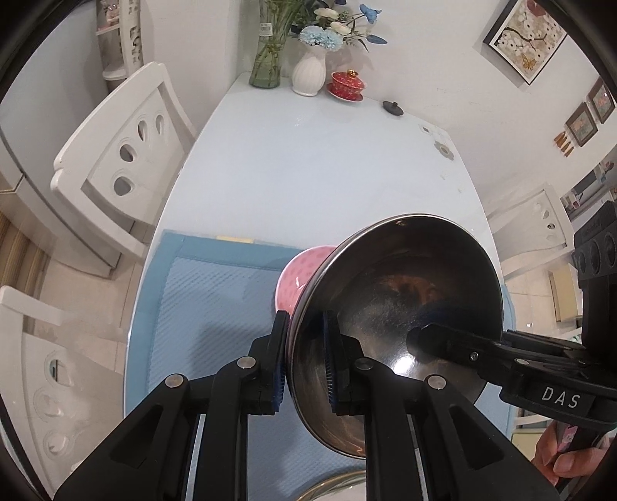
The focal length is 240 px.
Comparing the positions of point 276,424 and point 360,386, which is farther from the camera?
point 276,424

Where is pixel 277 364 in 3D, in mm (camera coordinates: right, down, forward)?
(-10, 39, 81)

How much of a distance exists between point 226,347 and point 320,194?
11.34 inches

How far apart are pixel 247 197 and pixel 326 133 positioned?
0.254 meters

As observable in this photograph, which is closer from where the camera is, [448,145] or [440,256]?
[440,256]

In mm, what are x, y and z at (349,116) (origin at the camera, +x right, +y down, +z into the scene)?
(113, -368, 533)

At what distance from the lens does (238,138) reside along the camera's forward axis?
16.56 inches

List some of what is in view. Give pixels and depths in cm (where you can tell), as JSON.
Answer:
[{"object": "white vase", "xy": [309, 73], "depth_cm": 48.3}, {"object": "red lidded cup", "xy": [347, 85], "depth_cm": 49.1}, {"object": "glass vase", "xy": [266, 58]}]

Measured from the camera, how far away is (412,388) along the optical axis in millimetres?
69

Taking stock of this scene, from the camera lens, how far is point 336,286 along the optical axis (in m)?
0.126

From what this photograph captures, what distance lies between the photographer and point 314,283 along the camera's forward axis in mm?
106

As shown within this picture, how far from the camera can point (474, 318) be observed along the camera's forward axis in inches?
4.96

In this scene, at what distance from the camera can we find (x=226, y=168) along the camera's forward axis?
0.384m

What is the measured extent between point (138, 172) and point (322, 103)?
48.1 centimetres

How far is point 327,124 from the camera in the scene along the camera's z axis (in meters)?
0.498

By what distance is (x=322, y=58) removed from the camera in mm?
446

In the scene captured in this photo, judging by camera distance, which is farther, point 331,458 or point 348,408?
point 331,458

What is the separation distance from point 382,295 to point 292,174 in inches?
12.89
